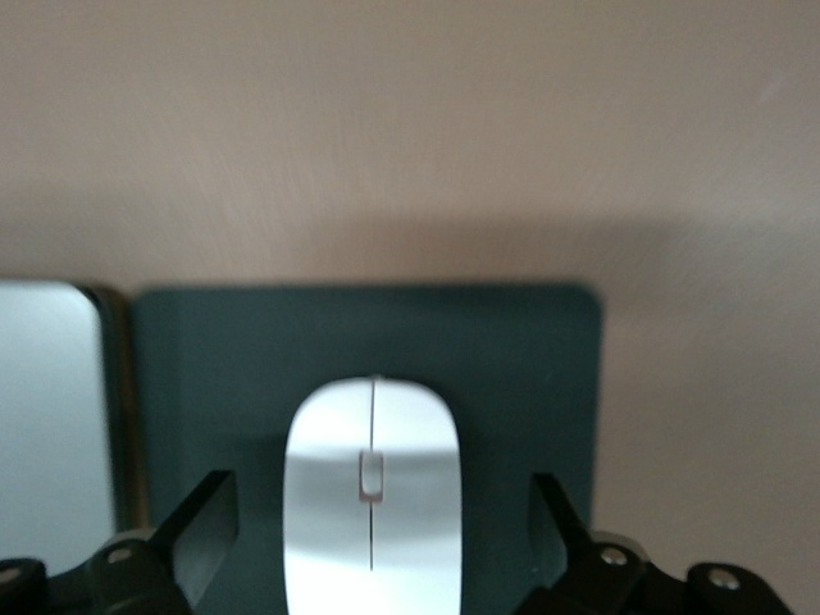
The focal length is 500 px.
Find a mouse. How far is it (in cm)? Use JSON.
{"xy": [372, 490], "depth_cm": 15.5}
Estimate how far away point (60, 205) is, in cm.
16.3
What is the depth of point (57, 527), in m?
0.17
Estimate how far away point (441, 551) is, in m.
0.16
